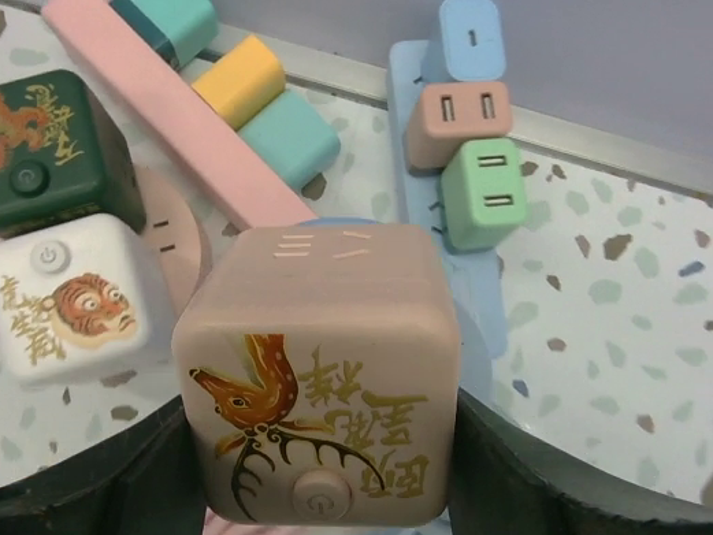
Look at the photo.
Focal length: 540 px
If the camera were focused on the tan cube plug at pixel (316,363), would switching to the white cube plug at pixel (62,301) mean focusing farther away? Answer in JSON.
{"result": "yes"}
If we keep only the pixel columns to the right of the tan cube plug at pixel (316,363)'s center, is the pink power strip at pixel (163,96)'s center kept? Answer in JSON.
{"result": "no"}
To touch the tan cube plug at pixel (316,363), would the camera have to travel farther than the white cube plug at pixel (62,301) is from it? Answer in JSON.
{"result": "no"}
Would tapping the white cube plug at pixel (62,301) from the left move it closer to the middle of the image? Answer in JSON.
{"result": "yes"}
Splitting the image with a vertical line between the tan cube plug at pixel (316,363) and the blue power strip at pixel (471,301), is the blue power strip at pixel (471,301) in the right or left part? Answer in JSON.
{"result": "right"}
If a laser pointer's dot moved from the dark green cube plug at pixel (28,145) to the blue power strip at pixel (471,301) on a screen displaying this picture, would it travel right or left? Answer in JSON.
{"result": "right"}
